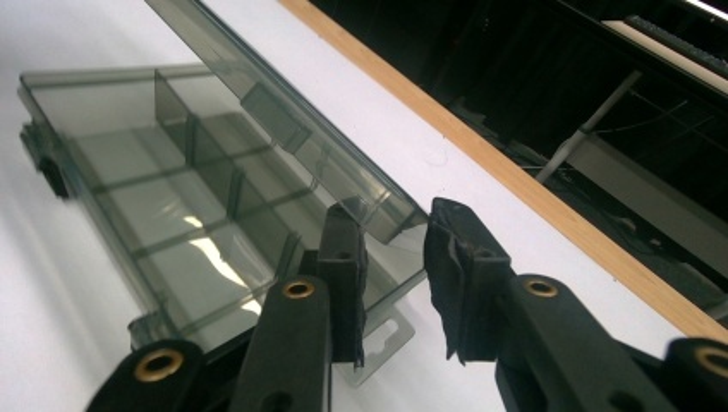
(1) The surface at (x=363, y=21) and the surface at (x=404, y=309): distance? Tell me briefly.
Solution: Estimated: 57.0 in.
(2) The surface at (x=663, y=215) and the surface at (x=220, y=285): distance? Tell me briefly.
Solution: Close to 67.1 in.
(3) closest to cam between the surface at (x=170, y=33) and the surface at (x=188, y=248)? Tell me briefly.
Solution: Closer: the surface at (x=188, y=248)
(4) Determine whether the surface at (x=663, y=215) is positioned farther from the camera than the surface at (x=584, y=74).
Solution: No
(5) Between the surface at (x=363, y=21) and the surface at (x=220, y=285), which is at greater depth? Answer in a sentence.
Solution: It would be the surface at (x=363, y=21).
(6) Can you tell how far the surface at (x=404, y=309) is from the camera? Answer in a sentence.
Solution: The depth is 8.7 in.
